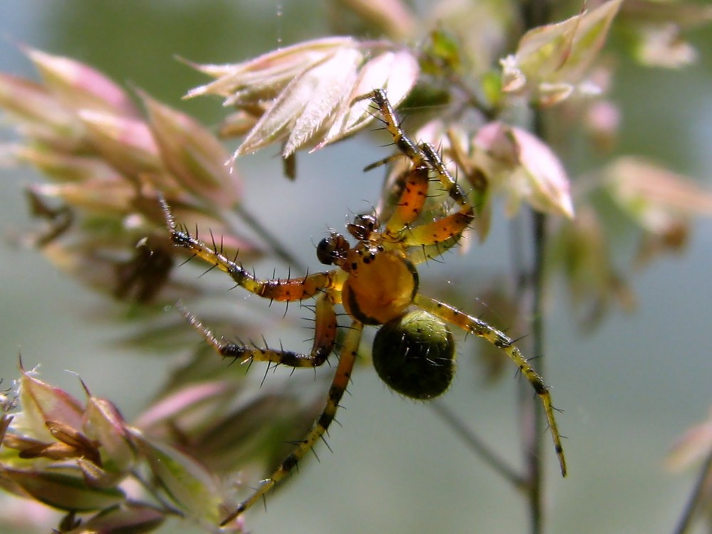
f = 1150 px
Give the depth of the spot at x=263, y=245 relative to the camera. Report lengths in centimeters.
3.4
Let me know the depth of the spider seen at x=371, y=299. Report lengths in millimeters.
30
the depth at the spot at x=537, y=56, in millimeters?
28
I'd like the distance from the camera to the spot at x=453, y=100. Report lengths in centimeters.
2.9
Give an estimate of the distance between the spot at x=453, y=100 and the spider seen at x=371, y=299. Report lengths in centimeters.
0.6
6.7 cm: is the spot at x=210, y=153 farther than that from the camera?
No
